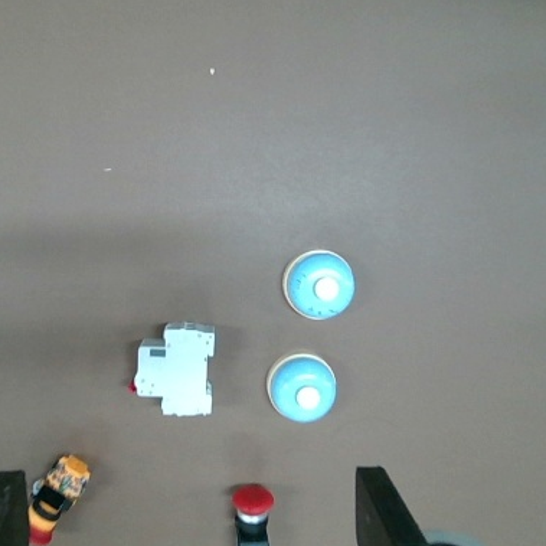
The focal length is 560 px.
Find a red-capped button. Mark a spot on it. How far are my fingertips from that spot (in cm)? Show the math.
Where the fingertips would meet: at (191, 479), depth ~ 16.4 cm
Red-capped button: at (251, 500), depth ~ 51.5 cm
Forward = object depth - fingertip depth = 51.5 - 16.4 = 35.1 cm
Right of the fingertips ~ 3.3 cm
Down from the fingertips ~ 14.8 cm
Distance = sqrt(forward**2 + right**2 + down**2) = sqrt(35.1**2 + 3.3**2 + 14.8**2) = 38.2 cm
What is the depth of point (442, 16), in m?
0.50
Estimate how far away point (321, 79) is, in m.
0.50
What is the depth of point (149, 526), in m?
0.54
